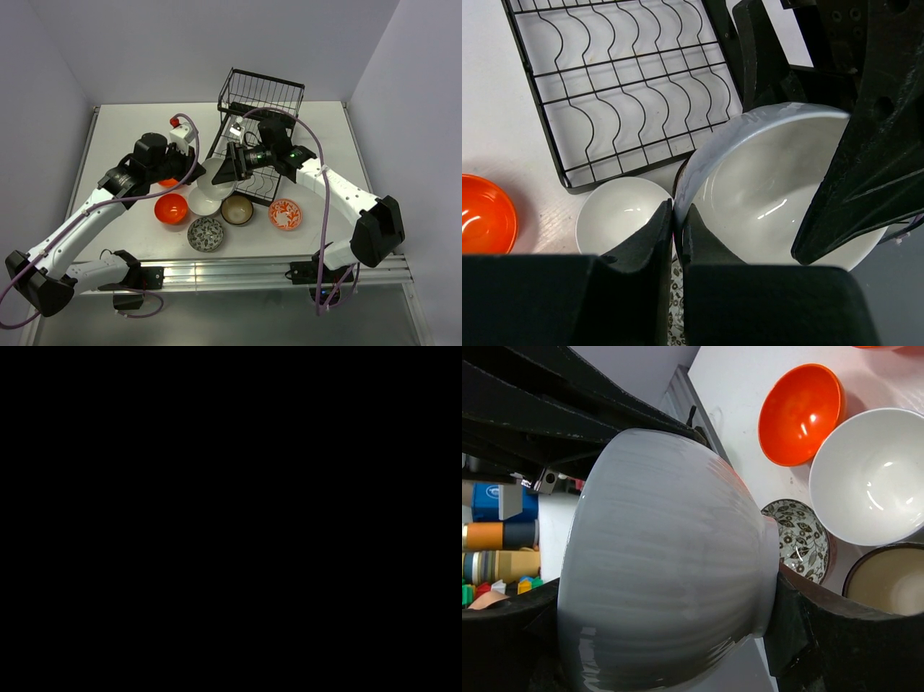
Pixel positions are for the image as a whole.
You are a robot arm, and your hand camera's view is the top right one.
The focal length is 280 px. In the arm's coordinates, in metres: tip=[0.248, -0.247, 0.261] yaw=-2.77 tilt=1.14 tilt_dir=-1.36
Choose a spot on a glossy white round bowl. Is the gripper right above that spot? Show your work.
Glossy white round bowl: at (764, 180)
Going straight down, the gripper lands at: (680, 208)
Gap right in the picture ≈ 0.055 m
Gap up in the picture ≈ 0.019 m
Picture right, in the arm's axes = (cos(yaw), sin(yaw)) = (cos(-2.77), sin(-2.77)) = (-0.932, -0.363)
Picture up, in the arm's axes = (-sin(yaw), cos(yaw)) = (0.363, -0.932)
Move = gap right × picture right + gap up × picture up = 0.055 × (-0.932, -0.363) + 0.019 × (0.363, -0.932) = (-0.044, -0.038) m
Goal = tip + move = (0.248, -0.247) + (-0.044, -0.038) = (0.204, -0.285) m
Distance to move = √((-0.044)² + (-0.038)²) = 0.058 m
Lined up (within 0.02 m)? 0.058 ≥ 0.02, so no
